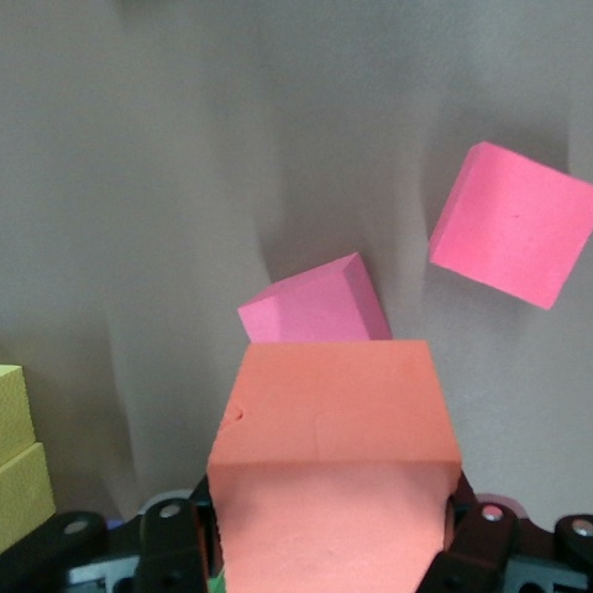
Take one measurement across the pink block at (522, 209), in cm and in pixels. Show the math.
Real size ≈ 5.8 cm
Endpoints: (491, 286), (541, 165)
Apparent size = √((541 - 491)² + (286 - 165)²) = 131 px
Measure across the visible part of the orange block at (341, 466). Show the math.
Real size ≈ 6.0 cm
Endpoints: (209, 466), (460, 466)
Apparent size = 460 - 209 = 251 px
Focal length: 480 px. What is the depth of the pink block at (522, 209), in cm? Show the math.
Depth = focal length · real size / apparent size = 480 · 5.8 / 131 = 21.3 cm
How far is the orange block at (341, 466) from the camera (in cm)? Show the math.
Depth = focal length · real size / apparent size = 480 · 6.0 / 251 = 11.5 cm
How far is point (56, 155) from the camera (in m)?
0.29
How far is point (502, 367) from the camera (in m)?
0.30
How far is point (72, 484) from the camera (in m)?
0.36
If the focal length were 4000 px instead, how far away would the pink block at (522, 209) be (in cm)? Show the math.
Depth = focal length · real size / apparent size = 4000 · 5.8 / 131 = 177.1 cm
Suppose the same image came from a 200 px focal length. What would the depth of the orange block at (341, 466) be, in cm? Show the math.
Depth = focal length · real size / apparent size = 200 · 6.0 / 251 = 4.8 cm
